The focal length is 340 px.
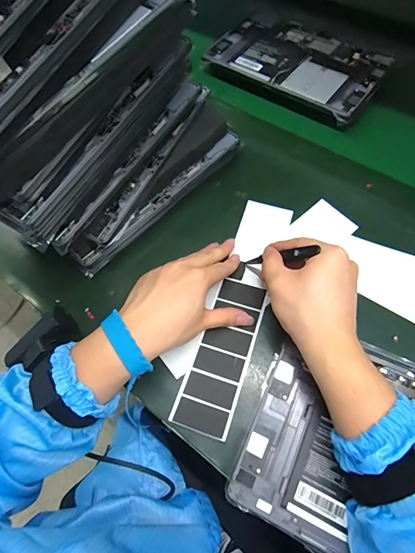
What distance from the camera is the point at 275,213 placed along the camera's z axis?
423 millimetres

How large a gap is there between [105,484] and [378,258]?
1.394 ft

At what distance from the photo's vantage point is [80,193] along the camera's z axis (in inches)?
13.12

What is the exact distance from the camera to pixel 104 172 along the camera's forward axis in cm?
35.4

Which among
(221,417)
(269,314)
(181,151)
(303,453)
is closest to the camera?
(303,453)

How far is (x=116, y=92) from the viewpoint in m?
0.306

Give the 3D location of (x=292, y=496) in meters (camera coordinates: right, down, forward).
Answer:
(0.069, 0.179, 0.281)

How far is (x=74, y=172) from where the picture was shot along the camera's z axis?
0.310 meters

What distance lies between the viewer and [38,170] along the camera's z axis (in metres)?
0.277

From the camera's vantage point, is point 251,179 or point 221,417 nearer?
point 221,417

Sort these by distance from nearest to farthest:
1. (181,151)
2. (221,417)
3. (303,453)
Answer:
1. (303,453)
2. (221,417)
3. (181,151)

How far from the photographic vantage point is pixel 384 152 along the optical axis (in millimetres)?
479

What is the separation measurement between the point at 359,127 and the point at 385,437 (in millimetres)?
439

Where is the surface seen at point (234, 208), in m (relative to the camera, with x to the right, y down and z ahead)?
(0.034, -0.085, 0.432)

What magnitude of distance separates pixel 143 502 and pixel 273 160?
1.434 ft

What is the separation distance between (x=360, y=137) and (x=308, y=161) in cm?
10.4

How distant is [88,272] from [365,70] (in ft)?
1.594

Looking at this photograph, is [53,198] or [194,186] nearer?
[53,198]

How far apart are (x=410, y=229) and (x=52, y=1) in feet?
1.330

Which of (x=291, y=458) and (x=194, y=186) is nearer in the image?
(x=291, y=458)

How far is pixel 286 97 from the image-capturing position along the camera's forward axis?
0.509 meters

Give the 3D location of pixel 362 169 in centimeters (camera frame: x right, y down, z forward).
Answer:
(20.3, -13.9, 44.9)

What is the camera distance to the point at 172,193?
0.422 m
